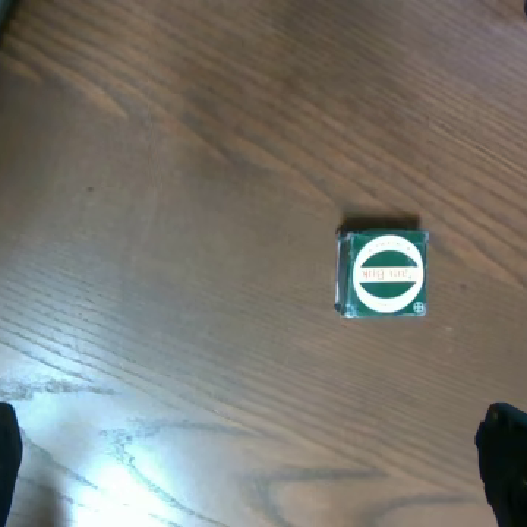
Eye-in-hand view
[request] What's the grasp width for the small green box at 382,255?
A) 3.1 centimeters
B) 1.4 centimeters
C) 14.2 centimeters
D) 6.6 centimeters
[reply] D) 6.6 centimeters
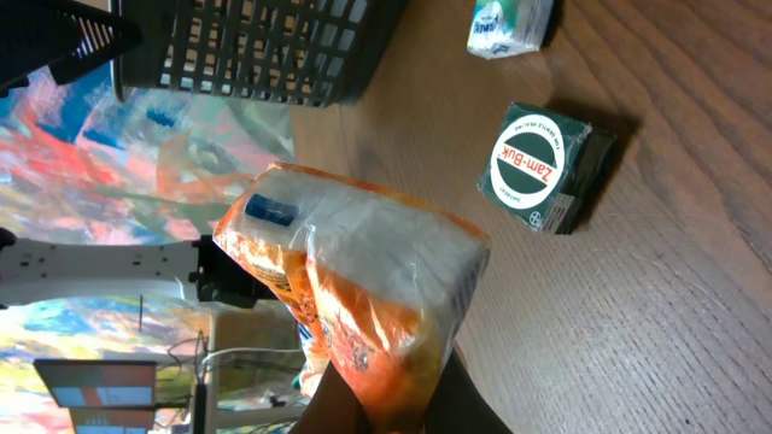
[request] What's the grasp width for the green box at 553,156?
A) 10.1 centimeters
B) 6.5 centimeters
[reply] B) 6.5 centimeters
